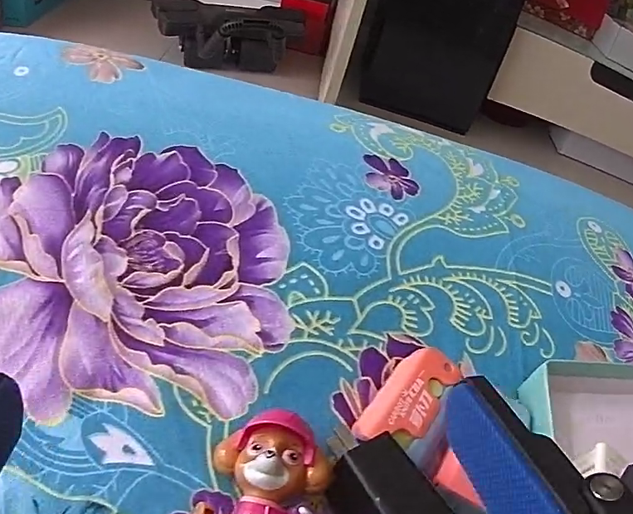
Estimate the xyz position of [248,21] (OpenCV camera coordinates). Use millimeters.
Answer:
(-126, -478, 949)

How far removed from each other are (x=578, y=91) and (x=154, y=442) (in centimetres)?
142.2

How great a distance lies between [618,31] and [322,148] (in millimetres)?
1292

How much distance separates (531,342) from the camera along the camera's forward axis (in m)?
0.32

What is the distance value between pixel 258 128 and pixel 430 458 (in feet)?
0.87

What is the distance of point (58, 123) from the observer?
331 millimetres

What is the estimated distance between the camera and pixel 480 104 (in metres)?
1.30

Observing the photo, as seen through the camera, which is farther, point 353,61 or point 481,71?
point 353,61

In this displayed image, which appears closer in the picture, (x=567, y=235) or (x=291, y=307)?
(x=291, y=307)

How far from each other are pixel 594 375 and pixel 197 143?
314mm

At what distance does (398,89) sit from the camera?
50.70 inches

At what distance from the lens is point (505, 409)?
10.2cm

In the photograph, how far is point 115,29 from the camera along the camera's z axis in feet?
4.23

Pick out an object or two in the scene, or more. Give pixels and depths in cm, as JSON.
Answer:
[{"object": "floral bedspread", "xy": [138, 240], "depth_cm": 28.4}, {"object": "black block", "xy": [391, 501], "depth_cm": 18.8}]

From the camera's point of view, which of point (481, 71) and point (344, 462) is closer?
point (344, 462)

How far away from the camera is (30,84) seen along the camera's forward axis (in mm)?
351

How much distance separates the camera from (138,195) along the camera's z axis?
307 mm

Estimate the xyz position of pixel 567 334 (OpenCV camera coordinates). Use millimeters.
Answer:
(179, 56, 329)
